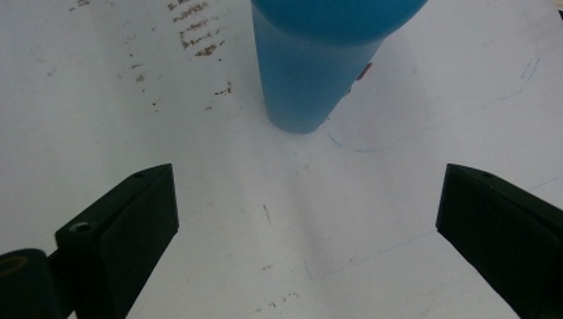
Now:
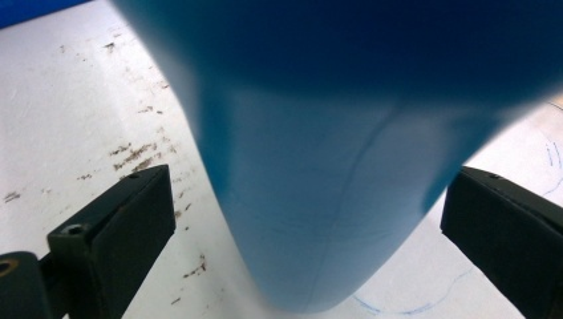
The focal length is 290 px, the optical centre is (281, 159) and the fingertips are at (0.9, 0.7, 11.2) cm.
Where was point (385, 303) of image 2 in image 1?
[346, 141]
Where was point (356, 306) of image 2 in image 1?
[326, 138]
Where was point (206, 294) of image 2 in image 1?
[229, 108]
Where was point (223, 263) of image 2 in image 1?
[244, 91]
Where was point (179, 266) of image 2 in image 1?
[213, 86]
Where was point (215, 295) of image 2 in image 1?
[235, 111]
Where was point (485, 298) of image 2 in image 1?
[413, 155]
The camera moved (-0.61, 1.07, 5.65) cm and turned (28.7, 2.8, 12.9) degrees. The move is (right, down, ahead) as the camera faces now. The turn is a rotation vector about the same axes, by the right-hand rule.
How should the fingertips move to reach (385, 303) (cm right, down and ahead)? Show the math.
In image 1: (346, 141)
Lens distortion: small
Corrected for the turn = (346, 141) rotated by (-28.7, -2.8, -12.9) degrees = (347, 279)
Disparity in x = 347 - 385 = -38 px
Pixels from centre = 347 - 281 = 66 px
Depth = (focal length × move right - pixels from centre × move ahead) / disparity = (290 × (-0.61) - 66 × 5.65) / (-38) = (-176.9 - 372.9) / (-38) = -549.8 / (-38) = 14.5 cm
Right of the camera = (x - centre x) × depth / focal length = (385 - 281) × 14.5 / 290 = 5.2 cm
Down from the camera = (y - centre y) × depth / focal length = (303 - 159) × 14.5 / 290 = 7.2 cm
From the fingertips = (right, down, depth) - fingertips = (5.2, 7.2, 14.5) - (0.9, 0.7, 11.2) = (4.3, 6.5, 3.3) cm
Would closing now pinch that exact spot? no
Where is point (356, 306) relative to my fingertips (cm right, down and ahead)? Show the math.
In image 1: (326, 138)
Lens distortion: small
Corrected for the turn = (326, 138) rotated by (-28.7, -2.8, -12.9) degrees = (326, 281)
Disparity in x = 326 - 356 = -30 px
Pixels from centre = 326 - 281 = 45 px
Depth = (focal length × move right - pixels from centre × move ahead) / disparity = (290 × (-0.61) - 45 × 5.65) / (-30) = (-176.9 - 254.25) / (-30) = -431.15 / (-30) = 14.4 cm
Right of the camera = (x - centre x) × depth / focal length = (356 - 281) × 14.4 / 290 = 3.7 cm
Down from the camera = (y - centre y) × depth / focal length = (306 - 159) × 14.4 / 290 = 7.3 cm
From the fingertips = (right, down, depth) - fingertips = (3.7, 7.3, 14.4) - (0.9, 0.7, 11.2) = (2.8, 6.6, 3.2) cm
Would closing now pinch that exact spot? no
